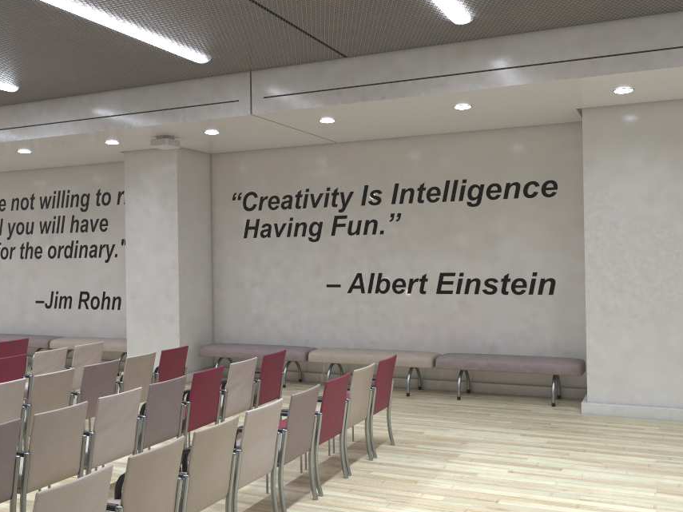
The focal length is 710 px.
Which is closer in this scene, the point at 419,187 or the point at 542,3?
the point at 542,3

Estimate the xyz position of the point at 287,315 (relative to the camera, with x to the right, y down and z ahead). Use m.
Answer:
(-0.81, 0.90, 10.71)

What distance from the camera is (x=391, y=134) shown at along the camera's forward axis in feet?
31.7

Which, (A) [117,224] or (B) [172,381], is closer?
(B) [172,381]

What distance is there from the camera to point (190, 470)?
4.01m

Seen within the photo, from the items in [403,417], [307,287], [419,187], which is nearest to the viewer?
[403,417]

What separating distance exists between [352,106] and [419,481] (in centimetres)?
405

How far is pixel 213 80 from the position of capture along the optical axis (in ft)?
27.5

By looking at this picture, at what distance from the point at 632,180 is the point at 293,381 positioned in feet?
18.1

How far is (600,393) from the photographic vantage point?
316 inches

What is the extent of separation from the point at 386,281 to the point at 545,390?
2592 mm

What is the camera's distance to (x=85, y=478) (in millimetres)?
3205

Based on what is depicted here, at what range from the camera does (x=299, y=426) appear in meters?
5.15

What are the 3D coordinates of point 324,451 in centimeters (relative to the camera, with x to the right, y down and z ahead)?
(-16, 186, 675)

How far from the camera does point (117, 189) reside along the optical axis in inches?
476

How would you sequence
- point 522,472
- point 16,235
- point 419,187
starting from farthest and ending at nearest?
point 16,235, point 419,187, point 522,472

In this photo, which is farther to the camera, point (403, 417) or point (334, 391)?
point (403, 417)

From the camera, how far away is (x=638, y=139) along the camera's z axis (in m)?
7.84

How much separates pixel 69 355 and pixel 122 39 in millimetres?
7337

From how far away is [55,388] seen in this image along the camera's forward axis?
623 cm

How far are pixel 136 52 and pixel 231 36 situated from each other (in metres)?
1.16

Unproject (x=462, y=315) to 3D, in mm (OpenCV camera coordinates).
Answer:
(1645, 812, 9576)

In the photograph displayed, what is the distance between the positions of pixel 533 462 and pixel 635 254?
2907mm
